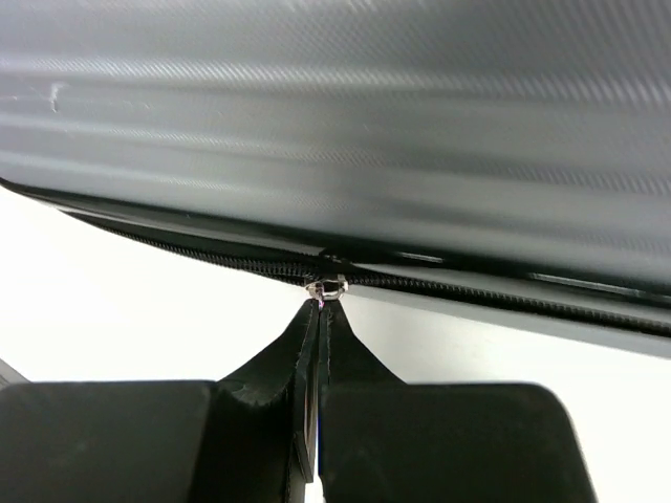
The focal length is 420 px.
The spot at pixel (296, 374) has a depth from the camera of 3.3 in.
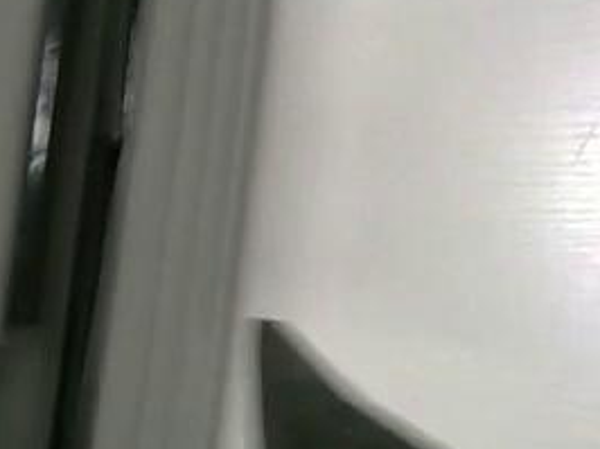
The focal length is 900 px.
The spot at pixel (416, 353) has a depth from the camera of 11.2 in.
